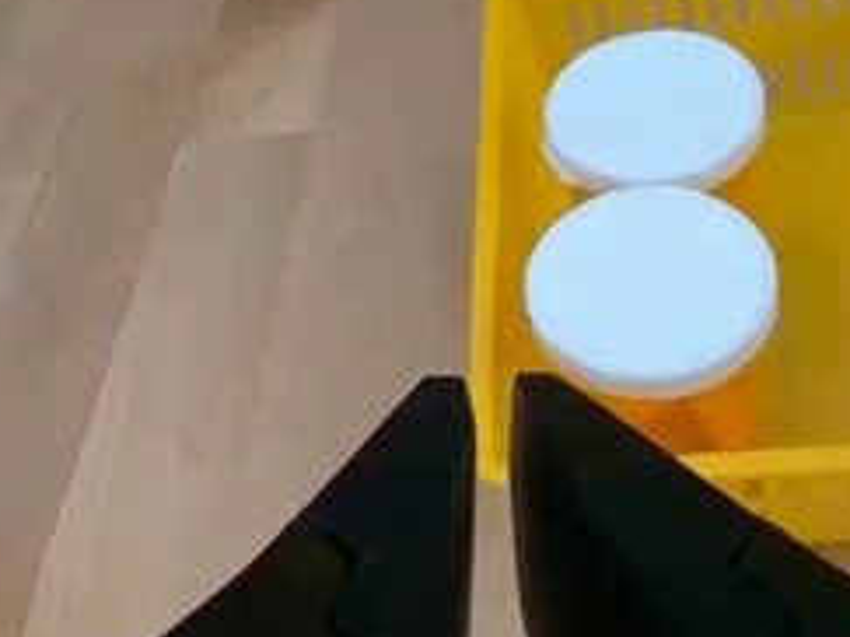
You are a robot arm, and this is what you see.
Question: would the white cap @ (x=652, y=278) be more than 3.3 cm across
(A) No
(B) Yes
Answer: (B) Yes

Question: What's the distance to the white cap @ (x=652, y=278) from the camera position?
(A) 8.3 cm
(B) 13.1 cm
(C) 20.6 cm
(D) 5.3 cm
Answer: (C) 20.6 cm

